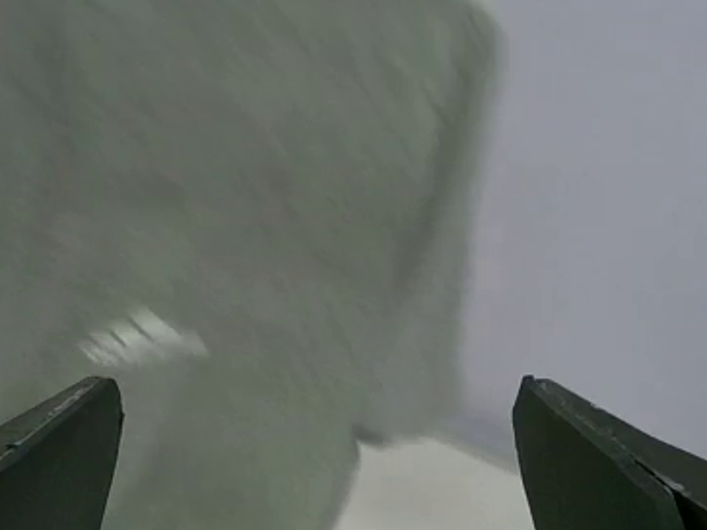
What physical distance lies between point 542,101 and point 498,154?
0.059 m

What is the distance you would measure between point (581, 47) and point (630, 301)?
23.2 centimetres

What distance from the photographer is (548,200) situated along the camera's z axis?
65.6 cm

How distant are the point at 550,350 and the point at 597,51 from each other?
29.3 cm

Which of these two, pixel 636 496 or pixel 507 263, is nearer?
pixel 636 496

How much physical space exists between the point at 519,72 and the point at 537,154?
7.0 centimetres

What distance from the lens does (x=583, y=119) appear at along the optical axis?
1.990 feet

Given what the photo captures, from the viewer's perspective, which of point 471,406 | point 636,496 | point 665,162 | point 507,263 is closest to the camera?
point 636,496

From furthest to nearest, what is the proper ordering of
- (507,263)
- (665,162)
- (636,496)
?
(507,263)
(665,162)
(636,496)

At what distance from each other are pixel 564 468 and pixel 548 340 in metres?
0.640

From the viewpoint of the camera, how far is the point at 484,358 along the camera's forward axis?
2.549 ft

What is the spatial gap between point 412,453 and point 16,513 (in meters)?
0.736

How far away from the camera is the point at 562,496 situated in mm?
120

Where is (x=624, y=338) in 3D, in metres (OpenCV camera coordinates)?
(0.246, 0.067, 0.707)

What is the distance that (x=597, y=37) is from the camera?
1.866 ft

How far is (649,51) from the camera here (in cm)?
56.1

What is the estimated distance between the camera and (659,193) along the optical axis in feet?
2.027

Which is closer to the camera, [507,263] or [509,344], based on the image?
[507,263]

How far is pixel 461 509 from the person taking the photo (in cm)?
76.8

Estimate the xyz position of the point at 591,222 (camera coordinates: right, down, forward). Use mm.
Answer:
(199, -36, 653)

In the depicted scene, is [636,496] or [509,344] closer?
[636,496]

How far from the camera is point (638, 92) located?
58.1 centimetres

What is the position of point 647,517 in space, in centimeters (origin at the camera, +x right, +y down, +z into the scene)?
(3.4, 2.9, 8.8)
